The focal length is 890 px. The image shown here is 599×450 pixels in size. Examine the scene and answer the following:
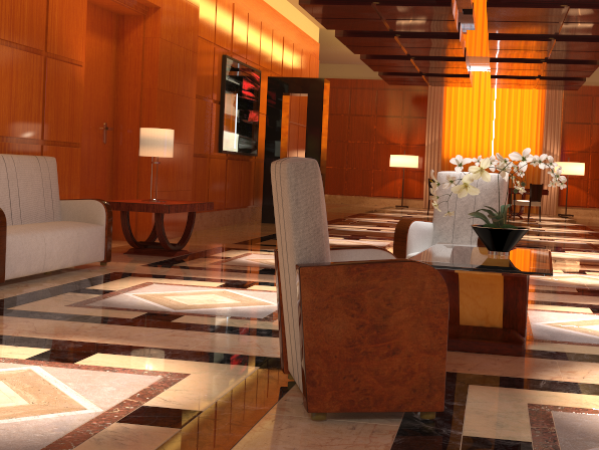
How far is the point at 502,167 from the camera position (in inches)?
201

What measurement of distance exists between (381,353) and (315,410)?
12.4 inches

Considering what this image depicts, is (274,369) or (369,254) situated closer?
(369,254)

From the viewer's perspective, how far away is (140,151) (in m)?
8.95

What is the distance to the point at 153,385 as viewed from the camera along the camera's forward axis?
147 inches

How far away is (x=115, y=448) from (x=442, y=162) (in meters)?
23.6

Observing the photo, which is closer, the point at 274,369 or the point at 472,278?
the point at 274,369

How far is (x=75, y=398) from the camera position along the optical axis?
3496 millimetres

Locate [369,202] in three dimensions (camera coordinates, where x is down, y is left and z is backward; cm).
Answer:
(-68, -211, -2653)

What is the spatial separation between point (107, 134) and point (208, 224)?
3.07 metres

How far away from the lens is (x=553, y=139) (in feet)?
82.3

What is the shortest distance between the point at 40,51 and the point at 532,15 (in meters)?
7.23

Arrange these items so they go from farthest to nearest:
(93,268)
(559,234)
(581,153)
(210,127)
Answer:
(581,153) > (559,234) > (210,127) > (93,268)

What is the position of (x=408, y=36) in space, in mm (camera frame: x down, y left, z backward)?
(-3234, -1879, -15106)

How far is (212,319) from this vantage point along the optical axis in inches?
212

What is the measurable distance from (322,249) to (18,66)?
529 centimetres

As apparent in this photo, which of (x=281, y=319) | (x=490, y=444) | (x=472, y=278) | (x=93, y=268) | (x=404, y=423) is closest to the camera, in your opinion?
(x=490, y=444)

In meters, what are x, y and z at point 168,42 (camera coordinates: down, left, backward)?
(-2.18, 1.57, -10.64)

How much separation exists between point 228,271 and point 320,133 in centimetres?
740

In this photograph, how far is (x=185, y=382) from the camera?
3811 mm

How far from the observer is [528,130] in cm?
2528

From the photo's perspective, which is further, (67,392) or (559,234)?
(559,234)

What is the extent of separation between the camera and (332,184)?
87.6 feet
